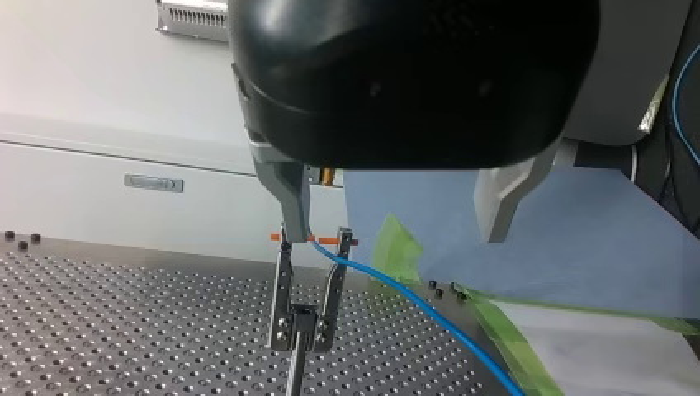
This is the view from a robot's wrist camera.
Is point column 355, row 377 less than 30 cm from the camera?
No.
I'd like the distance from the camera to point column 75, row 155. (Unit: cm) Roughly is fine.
That's 103 cm.
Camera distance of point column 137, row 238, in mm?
I'd estimate 1090 mm.
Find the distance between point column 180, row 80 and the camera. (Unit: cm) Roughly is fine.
Roughly 124 cm from the viewpoint.
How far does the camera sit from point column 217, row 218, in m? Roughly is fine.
Around 1.09 m.
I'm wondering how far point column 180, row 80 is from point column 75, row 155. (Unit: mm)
Straight line: 331 mm.
